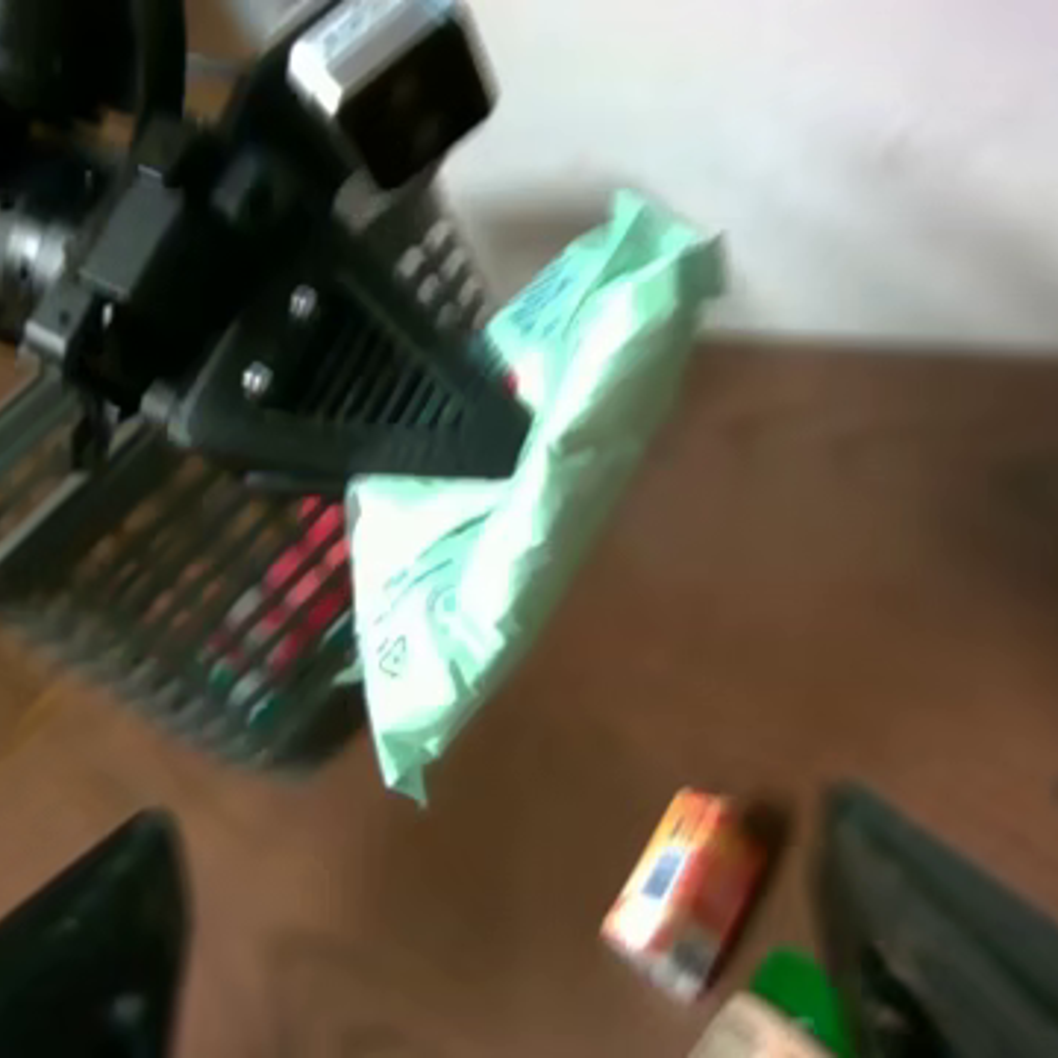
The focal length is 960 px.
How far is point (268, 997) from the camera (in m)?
0.56
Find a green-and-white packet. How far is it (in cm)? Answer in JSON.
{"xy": [468, 545], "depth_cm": 19.9}
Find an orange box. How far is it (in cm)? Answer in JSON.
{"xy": [671, 924], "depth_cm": 41.0}
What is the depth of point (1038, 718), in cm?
43.3
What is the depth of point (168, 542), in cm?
55.0
